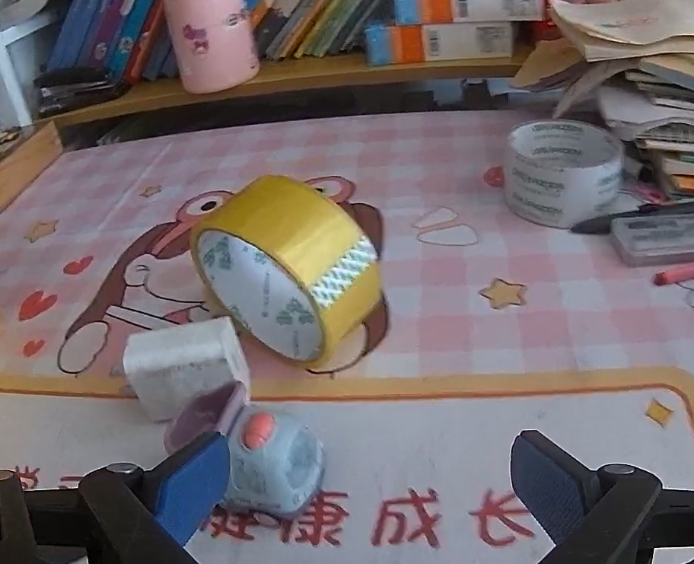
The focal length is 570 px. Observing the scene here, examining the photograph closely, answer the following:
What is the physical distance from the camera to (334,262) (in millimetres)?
244

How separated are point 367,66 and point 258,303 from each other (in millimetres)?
342

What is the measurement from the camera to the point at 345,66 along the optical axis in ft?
1.843

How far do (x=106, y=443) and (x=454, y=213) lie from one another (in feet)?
0.848

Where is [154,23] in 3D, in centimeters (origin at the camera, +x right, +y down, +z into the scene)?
(-22.6, -30.3, 59.2)

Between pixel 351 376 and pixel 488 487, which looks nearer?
pixel 488 487

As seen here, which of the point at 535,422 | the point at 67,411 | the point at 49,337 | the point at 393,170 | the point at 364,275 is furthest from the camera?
the point at 393,170

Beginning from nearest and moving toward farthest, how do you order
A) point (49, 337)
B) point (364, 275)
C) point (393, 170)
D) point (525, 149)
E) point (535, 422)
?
point (535, 422), point (364, 275), point (49, 337), point (525, 149), point (393, 170)

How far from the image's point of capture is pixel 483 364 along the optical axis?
10.49 inches

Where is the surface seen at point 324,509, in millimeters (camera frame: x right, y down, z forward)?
(-10, 91, 216)

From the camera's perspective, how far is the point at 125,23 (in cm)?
59.9

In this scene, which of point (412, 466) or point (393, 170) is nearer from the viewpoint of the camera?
point (412, 466)

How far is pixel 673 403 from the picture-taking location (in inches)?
8.90

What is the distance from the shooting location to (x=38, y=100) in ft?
2.074

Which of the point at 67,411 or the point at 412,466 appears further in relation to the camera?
the point at 67,411

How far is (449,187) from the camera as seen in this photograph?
40.5cm

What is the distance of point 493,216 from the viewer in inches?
14.44

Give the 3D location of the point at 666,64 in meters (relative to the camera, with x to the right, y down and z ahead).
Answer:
(0.214, -0.150, 0.320)

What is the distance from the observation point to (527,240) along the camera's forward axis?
340 millimetres

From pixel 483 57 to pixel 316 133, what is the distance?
18.3cm

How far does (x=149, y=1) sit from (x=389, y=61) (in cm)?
29.5

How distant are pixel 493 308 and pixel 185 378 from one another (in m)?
0.161

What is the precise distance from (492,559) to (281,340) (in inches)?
6.08
